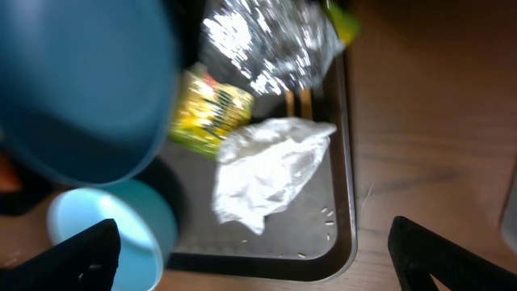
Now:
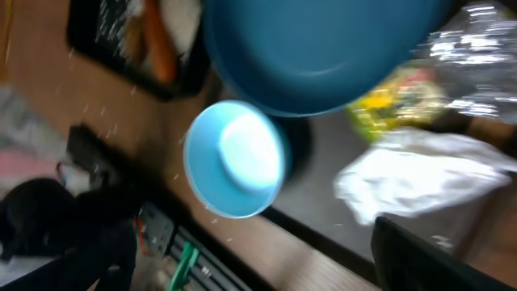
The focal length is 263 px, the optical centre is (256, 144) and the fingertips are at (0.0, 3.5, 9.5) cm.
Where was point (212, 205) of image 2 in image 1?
out of view
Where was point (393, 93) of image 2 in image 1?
[202, 105]
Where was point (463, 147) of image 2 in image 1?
[286, 128]
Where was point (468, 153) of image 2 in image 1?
[293, 132]
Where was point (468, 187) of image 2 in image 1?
[312, 161]
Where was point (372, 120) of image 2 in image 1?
[204, 138]
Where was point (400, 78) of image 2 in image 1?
[199, 88]
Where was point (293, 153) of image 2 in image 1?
[168, 200]
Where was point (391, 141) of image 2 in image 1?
[227, 152]
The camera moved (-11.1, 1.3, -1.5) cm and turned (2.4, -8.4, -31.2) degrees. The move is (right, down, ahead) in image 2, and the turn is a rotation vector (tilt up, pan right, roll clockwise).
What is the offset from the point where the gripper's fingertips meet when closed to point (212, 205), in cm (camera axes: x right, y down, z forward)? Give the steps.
Match in image 1: out of view, so can't triangulate
Depth by eye ≈ 29.5 cm
Right of the camera = (x − centre x) × depth / focal length = (212 − 256) × 29.5 / 263 = -4.9 cm
Down from the camera = (y − centre y) × depth / focal length = (205 − 144) × 29.5 / 263 = 6.8 cm
Offset = (right, down, depth) − fingertips = (-4.9, 6.8, 29.5) − (0.0, 3.5, 9.5) = (-4.9, 3.3, 20.0) cm
Between the fingers? no
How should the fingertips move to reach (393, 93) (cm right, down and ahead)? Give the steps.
Match in image 1: (202, 105)
Lens distortion: small
Without the rotation = (202, 105) rotated by (-2.4, 8.4, 31.2) degrees = (264, 104)
Parallax in x = 264 − 393 = -129 px
Pixels from centre = 264 − 256 = 8 px
Depth = (focal length × move right − pixels from centre × move ahead) / parallax = (263 × (-11.1) − 8 × (-1.5)) / (-129) = (-2919.3 − (-12)) / (-129) = -2907.3 / (-129) = 22.5 cm
Right of the camera = (x − centre x) × depth / focal length = (393 − 256) × 22.5 / 263 = 11.7 cm
Down from the camera = (y − centre y) × depth / focal length = (93 − 144) × 22.5 / 263 = -4.4 cm
Offset = (right, down, depth) − fingertips = (11.7, -4.4, 22.5) − (0.0, 3.5, 9.5) = (11.7, -7.9, 13.0) cm
Between the fingers? no
